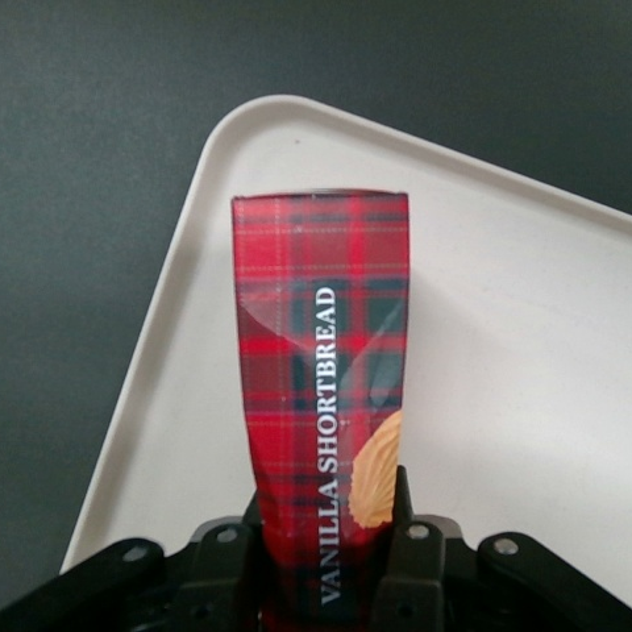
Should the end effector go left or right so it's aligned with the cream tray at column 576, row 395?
right
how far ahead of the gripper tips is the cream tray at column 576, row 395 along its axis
about 0.068 m
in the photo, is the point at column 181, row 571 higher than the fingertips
no
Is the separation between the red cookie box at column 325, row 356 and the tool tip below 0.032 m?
no
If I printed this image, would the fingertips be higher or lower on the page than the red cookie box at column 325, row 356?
lower
